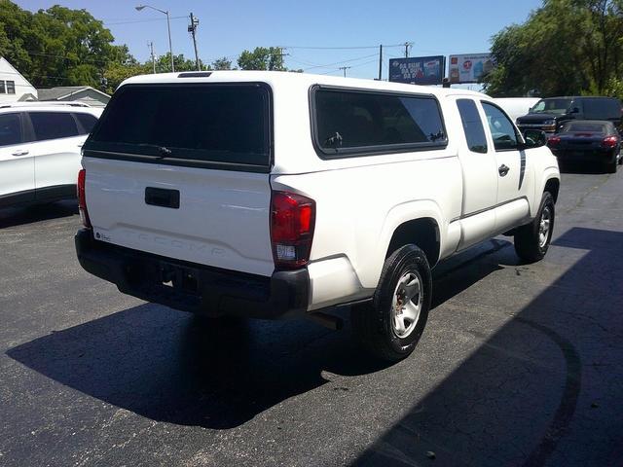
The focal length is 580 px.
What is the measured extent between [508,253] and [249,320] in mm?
3821

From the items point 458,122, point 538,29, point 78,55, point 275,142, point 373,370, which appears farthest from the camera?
point 78,55

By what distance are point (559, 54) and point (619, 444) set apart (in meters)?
38.7

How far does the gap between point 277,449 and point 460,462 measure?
96cm

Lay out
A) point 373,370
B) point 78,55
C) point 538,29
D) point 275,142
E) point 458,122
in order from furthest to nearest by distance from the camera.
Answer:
point 78,55 → point 538,29 → point 458,122 → point 373,370 → point 275,142

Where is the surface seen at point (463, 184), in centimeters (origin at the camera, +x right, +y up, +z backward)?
(126, 41, -484)

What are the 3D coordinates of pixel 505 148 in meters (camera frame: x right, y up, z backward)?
(1.93, 0.85, -5.80)

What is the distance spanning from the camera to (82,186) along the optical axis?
421cm

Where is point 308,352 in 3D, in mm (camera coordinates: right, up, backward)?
(-26, -901, -4410)

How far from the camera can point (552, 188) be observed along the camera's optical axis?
23.3 feet

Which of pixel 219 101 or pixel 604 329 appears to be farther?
pixel 604 329

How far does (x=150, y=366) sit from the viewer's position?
415 cm

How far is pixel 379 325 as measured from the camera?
3.88m

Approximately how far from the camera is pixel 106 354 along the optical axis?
14.3ft

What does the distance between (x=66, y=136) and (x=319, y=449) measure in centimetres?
820

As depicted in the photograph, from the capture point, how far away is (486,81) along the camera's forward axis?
5394 cm

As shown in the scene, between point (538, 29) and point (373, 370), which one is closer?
point (373, 370)

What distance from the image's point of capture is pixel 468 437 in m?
3.23

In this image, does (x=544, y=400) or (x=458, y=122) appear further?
(x=458, y=122)

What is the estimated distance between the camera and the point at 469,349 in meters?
4.40

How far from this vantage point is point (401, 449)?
3115 millimetres

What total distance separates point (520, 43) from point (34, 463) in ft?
140

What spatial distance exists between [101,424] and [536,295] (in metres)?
4.16
